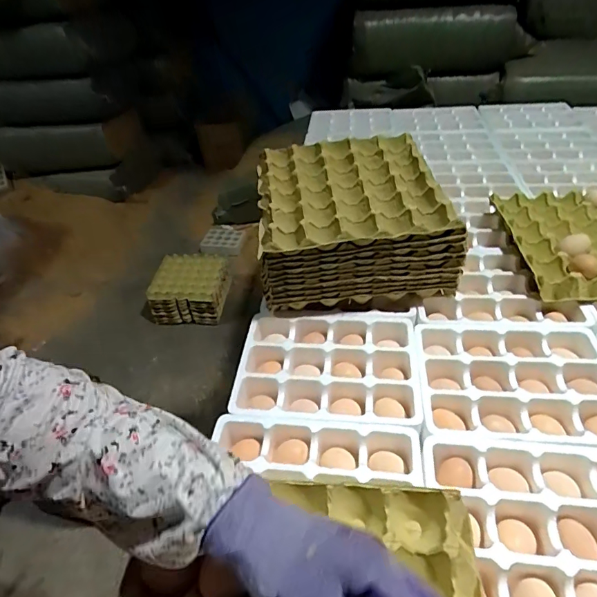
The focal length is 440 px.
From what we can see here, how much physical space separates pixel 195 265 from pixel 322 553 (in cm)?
177.5

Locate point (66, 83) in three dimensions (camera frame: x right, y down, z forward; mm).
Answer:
(-822, -763, 1558)

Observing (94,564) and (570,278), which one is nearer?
(570,278)

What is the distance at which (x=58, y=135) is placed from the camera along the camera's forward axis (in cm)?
195.2

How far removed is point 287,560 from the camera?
0.249 meters

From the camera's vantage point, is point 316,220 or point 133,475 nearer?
point 133,475

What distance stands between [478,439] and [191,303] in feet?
4.882

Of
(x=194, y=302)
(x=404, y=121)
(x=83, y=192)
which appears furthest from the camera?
(x=83, y=192)

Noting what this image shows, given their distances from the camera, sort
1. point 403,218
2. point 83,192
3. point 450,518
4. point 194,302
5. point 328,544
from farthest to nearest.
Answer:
point 83,192, point 194,302, point 403,218, point 450,518, point 328,544

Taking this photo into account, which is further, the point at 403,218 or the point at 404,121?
the point at 404,121

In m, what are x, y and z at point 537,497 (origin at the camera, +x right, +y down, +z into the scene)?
(0.248, 0.206, 0.455)

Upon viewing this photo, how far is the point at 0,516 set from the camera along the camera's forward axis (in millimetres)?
1280

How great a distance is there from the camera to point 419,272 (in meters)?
0.641

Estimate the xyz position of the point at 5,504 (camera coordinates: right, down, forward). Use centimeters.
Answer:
(-86.4, 60.9, 129.7)

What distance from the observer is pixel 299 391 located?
0.599 metres

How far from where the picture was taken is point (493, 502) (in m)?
0.454

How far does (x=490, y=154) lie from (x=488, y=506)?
887 mm

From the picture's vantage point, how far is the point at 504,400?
553 mm

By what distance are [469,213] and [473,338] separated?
34.3 centimetres

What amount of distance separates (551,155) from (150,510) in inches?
46.29

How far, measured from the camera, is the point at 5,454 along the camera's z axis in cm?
28.7

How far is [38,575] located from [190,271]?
1.161 metres

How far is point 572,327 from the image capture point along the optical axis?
623 mm
